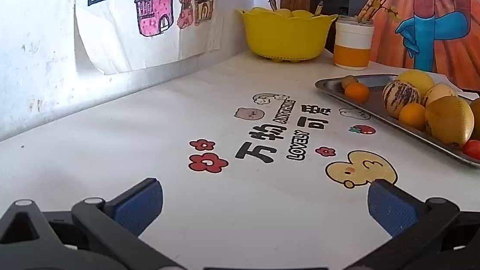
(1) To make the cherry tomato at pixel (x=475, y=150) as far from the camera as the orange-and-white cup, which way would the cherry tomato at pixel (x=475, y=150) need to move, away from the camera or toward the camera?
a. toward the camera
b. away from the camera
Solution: b. away from the camera
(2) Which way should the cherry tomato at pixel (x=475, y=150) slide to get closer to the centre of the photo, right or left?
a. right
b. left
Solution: b. left
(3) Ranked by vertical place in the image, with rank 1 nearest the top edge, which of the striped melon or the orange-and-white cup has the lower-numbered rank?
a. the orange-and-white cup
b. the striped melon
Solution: a. the orange-and-white cup
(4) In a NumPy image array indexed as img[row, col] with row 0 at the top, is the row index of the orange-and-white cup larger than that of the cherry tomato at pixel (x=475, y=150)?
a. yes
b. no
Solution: b. no
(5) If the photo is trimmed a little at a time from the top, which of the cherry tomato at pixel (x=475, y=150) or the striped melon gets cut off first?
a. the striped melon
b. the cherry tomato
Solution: a. the striped melon
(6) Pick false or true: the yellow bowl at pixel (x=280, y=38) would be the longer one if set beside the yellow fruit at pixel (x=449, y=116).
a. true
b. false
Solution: a. true
